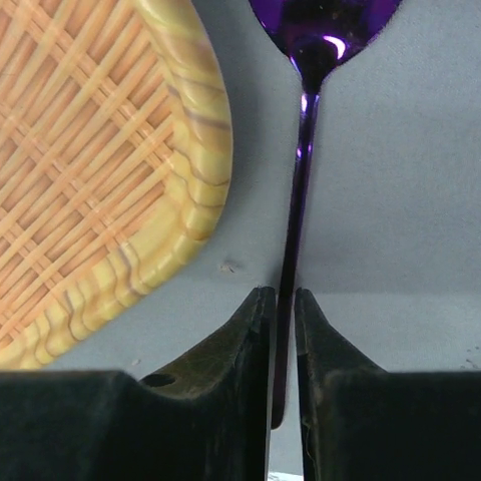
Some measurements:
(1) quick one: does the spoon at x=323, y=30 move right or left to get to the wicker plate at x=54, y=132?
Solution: left
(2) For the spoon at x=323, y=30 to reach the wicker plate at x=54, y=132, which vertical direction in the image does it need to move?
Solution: down
